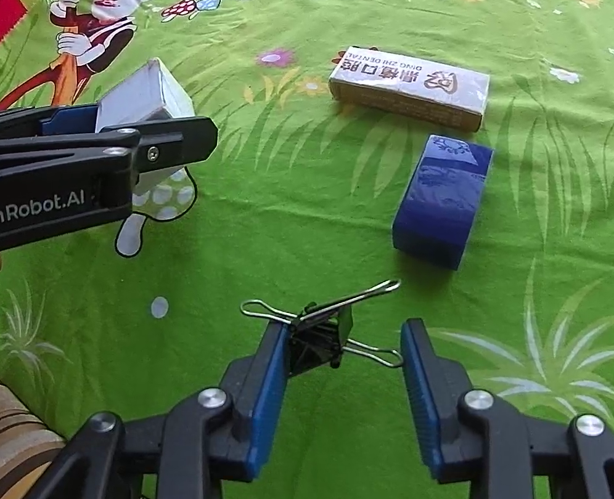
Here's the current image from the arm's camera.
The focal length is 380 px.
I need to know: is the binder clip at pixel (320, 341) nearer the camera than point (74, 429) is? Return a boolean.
True

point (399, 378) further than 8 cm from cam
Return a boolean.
True

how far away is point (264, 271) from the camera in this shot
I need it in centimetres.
I'd say 15.9 cm.

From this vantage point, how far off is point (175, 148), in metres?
It's roughly 0.130 m from the lens.

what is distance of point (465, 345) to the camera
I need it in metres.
It's 0.132 m away.

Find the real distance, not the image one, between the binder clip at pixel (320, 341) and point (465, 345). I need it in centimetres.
Just about 5.8 cm.

